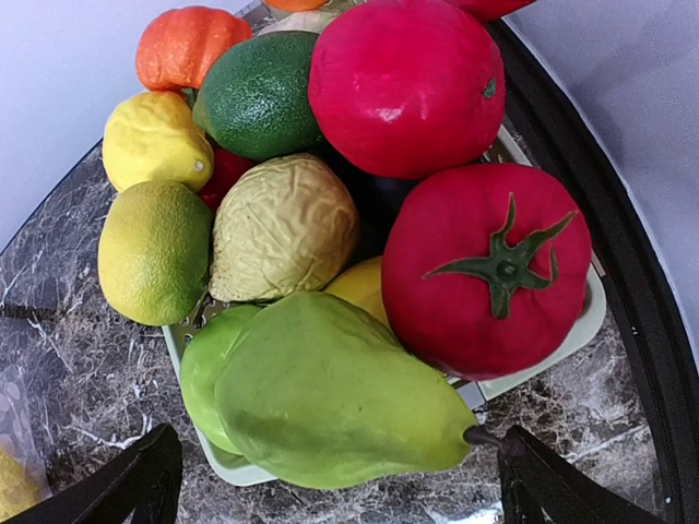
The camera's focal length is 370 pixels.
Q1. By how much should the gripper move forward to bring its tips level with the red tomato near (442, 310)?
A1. roughly 3.2 cm

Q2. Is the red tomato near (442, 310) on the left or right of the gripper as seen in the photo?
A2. right

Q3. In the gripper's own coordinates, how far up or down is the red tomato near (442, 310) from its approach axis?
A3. up by 2.6 cm

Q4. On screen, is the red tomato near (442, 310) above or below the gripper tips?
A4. above

